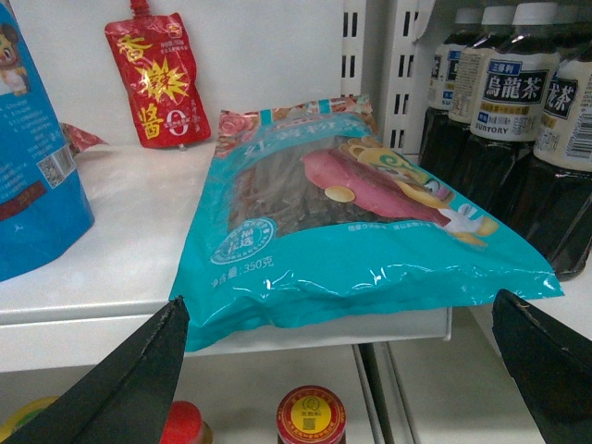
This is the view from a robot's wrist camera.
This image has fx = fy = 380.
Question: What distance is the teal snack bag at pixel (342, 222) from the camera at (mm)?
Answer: 223 mm

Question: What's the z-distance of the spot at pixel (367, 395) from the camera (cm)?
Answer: 51.5 cm

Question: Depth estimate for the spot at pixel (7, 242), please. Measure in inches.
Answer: 9.4 in

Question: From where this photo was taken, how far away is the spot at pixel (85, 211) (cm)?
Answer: 30.4 cm

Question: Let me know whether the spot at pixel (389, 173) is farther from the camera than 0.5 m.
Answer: No

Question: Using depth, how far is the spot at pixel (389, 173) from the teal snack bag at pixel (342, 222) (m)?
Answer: 0.083 m

